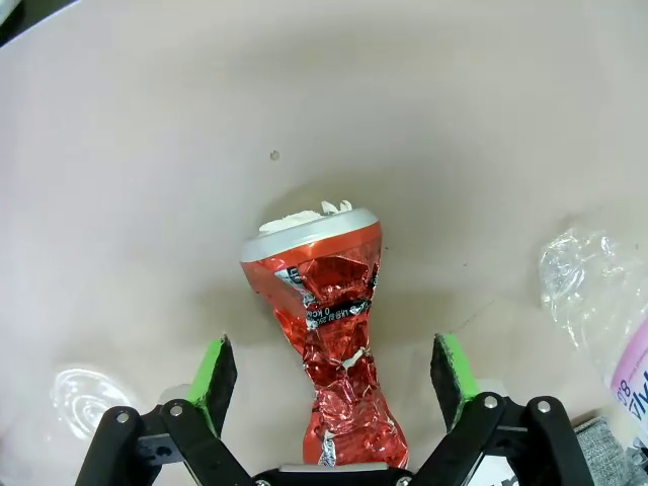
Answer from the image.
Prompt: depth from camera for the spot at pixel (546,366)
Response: Approximately 8 inches.

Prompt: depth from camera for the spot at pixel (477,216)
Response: Approximately 6 inches.

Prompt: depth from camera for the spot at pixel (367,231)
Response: Approximately 5 inches.

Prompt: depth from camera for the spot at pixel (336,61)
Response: Approximately 5 inches.

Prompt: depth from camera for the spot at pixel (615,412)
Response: Approximately 9 inches.

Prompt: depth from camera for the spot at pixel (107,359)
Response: Approximately 7 inches.

